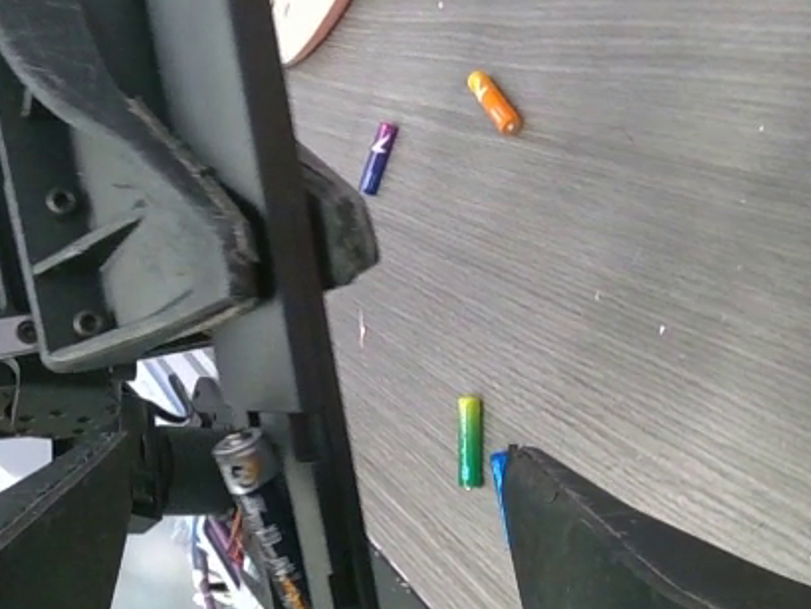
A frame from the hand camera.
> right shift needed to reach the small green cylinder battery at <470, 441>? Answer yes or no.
Yes.
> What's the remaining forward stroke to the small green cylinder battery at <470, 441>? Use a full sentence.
The small green cylinder battery at <470, 441> lies ahead of the gripper tips, along the gripper axis, by 4.8 inches.
